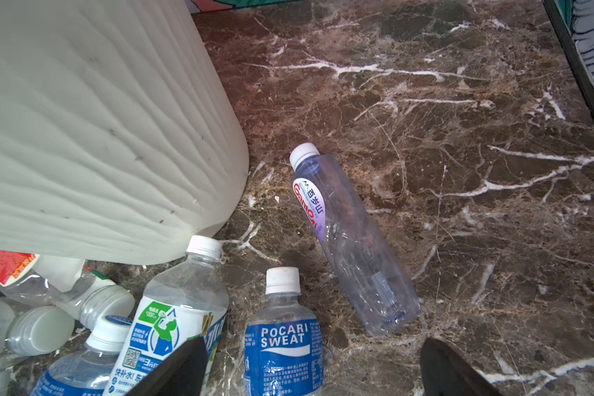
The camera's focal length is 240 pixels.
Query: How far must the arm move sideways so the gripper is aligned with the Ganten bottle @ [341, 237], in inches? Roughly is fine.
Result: 1 in right or so.
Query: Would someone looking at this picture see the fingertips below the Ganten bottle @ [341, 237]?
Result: Yes.
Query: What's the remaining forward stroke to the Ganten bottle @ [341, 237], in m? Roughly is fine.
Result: 0.11 m in the pointing direction.
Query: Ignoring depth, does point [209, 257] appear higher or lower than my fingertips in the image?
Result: Point [209, 257] is higher in the image.
